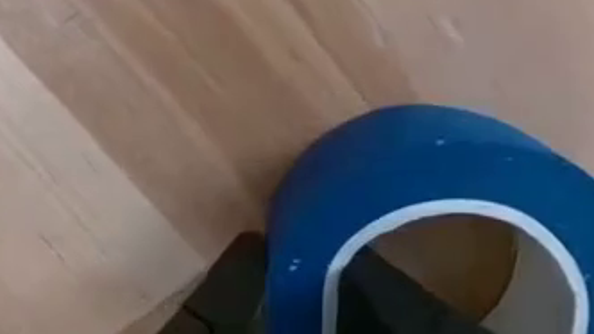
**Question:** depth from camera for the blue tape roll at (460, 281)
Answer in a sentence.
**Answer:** In this image, the depth of the blue tape roll at (460, 281) is roughly 4.6 inches.

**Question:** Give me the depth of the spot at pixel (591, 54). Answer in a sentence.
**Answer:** As far as I can tell, the spot at pixel (591, 54) is 4.2 inches from the camera.

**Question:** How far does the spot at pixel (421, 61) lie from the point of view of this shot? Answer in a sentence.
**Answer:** In this image, the depth of the spot at pixel (421, 61) is roughly 4.1 inches.

